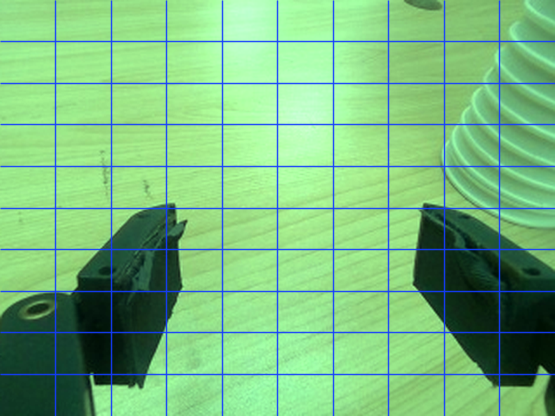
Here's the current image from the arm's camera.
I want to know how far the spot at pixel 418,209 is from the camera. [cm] 22.4 cm
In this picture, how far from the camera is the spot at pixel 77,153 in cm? 21.8 cm
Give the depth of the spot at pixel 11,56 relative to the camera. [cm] 28.0 cm
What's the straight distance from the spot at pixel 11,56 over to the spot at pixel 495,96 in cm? 33.6 cm
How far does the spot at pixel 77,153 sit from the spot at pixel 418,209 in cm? 20.5 cm
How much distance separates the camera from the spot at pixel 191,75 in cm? 29.3 cm
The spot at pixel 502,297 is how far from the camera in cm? 7.2 cm
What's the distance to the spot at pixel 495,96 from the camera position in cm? 20.8 cm
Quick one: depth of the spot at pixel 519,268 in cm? 7.1 cm
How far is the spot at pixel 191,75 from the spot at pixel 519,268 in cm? 27.4 cm
